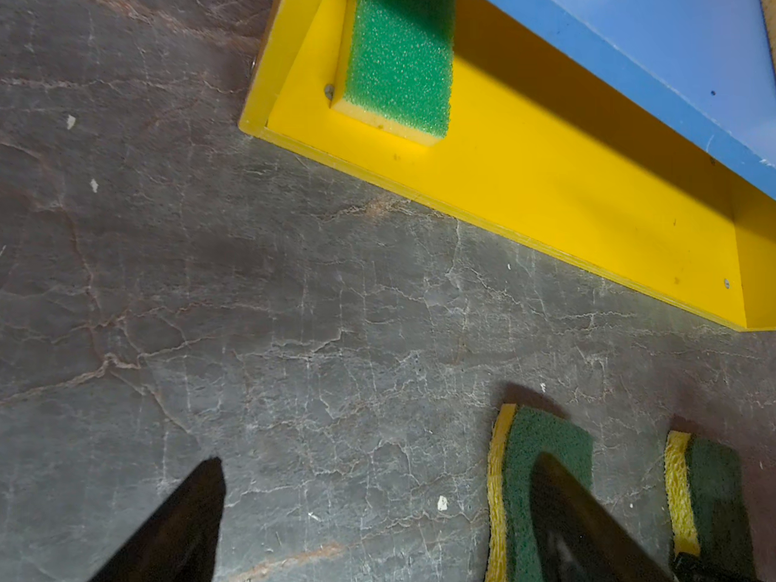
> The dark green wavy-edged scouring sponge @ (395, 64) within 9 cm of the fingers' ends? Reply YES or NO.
NO.
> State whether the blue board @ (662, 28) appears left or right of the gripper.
Right.
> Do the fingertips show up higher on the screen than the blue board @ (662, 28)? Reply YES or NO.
NO.
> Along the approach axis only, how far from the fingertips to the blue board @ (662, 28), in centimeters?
11.0 cm.
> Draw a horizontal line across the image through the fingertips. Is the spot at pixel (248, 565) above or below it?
Below.
